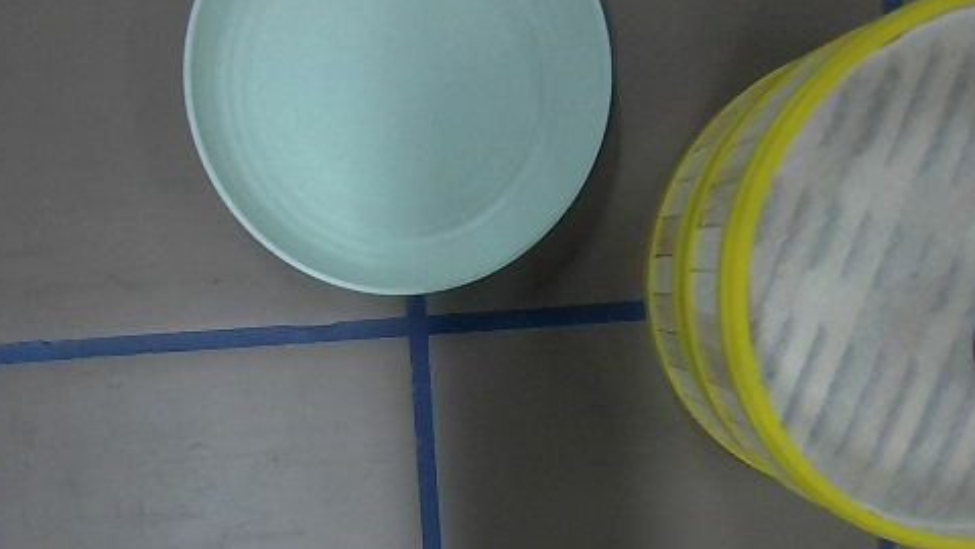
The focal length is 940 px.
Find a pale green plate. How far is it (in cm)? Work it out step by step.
Pixel: (399, 78)
Edges: (187, 104), (608, 104)
Span in the image = 608 - 187 = 421 px
Physical span ≈ 19.7 cm
Distance from the camera = focal length × physical span / span in the image = 940 × 19.7 / 421 = 44.0 cm
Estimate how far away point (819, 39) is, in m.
0.457
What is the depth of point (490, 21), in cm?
45.3
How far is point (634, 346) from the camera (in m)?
0.481
